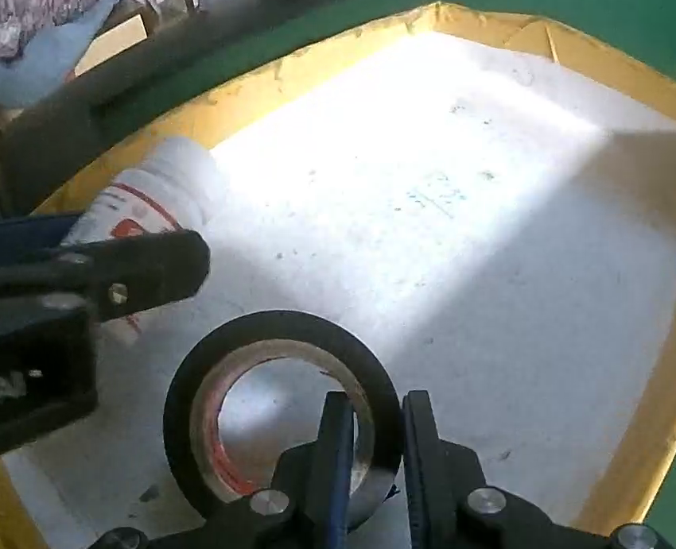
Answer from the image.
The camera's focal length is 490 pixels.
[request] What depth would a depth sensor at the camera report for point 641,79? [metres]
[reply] 0.182
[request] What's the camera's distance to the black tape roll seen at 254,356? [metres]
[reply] 0.120
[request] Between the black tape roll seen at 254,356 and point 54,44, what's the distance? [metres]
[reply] 1.433
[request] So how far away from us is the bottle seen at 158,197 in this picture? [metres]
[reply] 0.136
